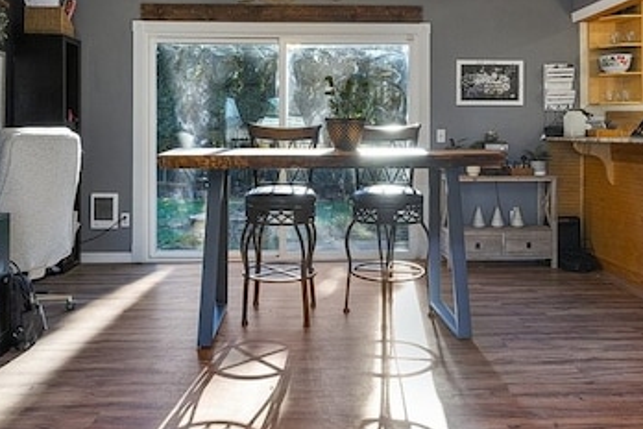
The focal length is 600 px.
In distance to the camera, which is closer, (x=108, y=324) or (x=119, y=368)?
(x=119, y=368)

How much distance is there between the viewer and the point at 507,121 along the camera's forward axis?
5.07 m

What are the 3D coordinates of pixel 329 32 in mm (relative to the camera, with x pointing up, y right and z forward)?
(1525, 71, 4885)

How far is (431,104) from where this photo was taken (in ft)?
16.5

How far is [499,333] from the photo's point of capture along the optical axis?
10.6 ft

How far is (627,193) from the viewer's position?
13.7 ft

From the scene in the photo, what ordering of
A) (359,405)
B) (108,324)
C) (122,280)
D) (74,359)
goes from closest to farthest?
(359,405)
(74,359)
(108,324)
(122,280)

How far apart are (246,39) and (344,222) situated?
1.76 m

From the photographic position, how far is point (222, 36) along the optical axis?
488 cm

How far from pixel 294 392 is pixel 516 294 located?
2024 mm

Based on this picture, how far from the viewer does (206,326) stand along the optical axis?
3.06 metres

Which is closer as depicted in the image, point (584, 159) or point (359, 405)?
point (359, 405)

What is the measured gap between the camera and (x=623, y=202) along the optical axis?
4.26 metres

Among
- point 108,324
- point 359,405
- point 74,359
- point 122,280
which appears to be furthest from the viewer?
point 122,280

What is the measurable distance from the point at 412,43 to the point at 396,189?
6.55ft

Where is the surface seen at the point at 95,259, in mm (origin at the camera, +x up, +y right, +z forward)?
(-356, -1863, 5061)

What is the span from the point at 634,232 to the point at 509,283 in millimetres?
912

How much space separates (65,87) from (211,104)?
114 cm

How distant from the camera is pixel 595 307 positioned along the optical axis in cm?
372

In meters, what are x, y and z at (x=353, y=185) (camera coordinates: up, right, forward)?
(0.26, 0.28, 5.13)

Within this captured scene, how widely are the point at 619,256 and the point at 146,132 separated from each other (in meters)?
3.78

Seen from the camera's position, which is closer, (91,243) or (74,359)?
(74,359)

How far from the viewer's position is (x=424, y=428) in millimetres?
2239
